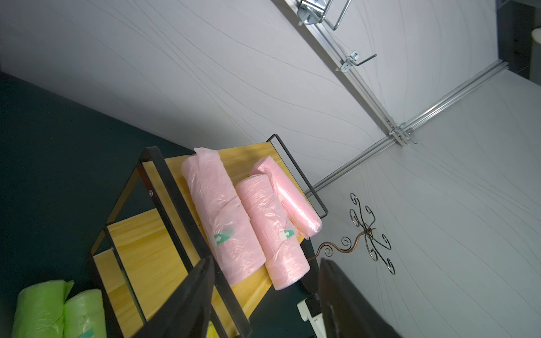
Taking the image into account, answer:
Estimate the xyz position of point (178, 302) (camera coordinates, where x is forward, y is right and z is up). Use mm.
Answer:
(65, -30, -45)

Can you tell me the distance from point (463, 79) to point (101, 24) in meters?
1.133

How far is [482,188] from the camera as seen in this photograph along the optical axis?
1.989 ft

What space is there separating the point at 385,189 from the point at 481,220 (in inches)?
11.35

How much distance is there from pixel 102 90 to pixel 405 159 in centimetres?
110.9

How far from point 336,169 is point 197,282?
1.026 meters

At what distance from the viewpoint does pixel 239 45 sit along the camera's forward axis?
1.664 feet

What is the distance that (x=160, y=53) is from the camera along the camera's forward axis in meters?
0.496

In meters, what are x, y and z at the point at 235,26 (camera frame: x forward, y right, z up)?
(0.475, -0.081, 0.323)

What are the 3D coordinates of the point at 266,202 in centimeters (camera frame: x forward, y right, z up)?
(25.3, -0.2, -4.9)

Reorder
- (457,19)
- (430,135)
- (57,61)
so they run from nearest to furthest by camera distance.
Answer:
1. (57,61)
2. (457,19)
3. (430,135)

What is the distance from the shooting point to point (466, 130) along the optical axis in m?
0.683

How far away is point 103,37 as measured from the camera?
1.474 feet

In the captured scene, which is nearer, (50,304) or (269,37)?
(50,304)

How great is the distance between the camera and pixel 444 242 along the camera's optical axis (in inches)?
24.79

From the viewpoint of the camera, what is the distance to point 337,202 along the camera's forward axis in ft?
3.215

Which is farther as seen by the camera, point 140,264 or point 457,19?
point 457,19

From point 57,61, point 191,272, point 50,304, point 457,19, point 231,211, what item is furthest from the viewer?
point 457,19

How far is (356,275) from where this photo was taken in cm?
80.0

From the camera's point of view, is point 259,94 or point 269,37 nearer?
point 269,37

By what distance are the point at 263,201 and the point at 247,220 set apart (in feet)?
0.151

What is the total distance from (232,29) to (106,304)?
0.624 m

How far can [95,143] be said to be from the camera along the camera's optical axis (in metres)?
0.516
